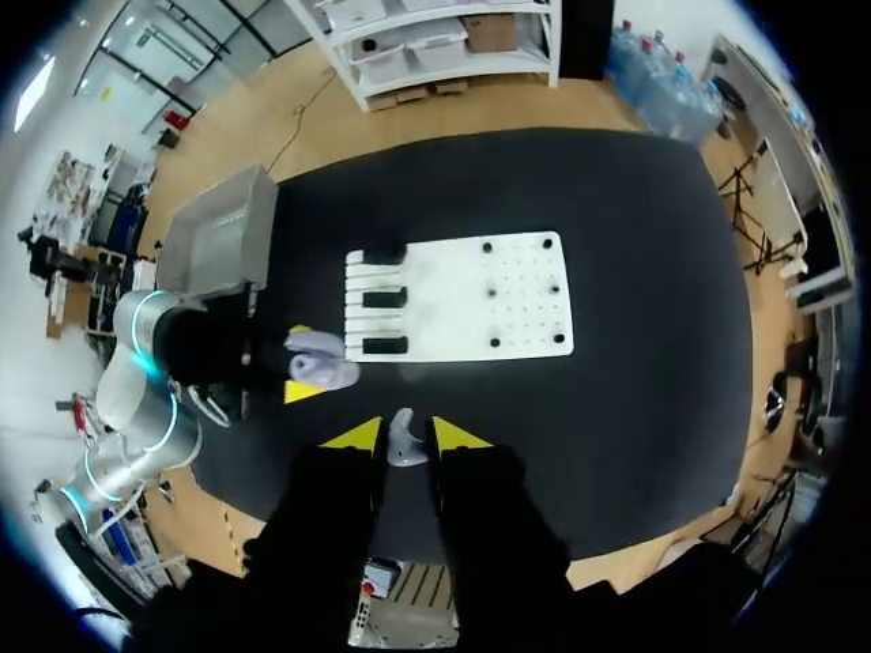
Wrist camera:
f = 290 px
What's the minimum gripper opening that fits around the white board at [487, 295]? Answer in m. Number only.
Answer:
0.156
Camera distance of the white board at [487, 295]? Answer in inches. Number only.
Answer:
13.7
